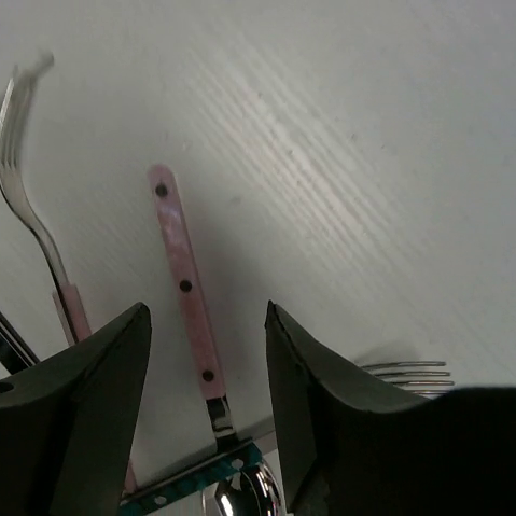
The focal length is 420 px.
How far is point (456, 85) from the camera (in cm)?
18.9
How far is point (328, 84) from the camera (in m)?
0.191
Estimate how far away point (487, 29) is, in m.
0.185
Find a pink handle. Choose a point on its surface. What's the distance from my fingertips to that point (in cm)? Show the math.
Where the fingertips would meet: pixel (207, 312), depth: about 14.9 cm
Pink handle: pixel (168, 207), depth: about 20.0 cm
Forward = object depth - fingertip depth = 20.0 - 14.9 = 5.1 cm
Right of the fingertips: about -2.1 cm
Down from the fingertips: about -4.4 cm
Distance = sqrt(forward^2 + right^2 + down^2) = sqrt(5.1^2 + (-2.1)^2 + (-4.4)^2) = 7.1 cm
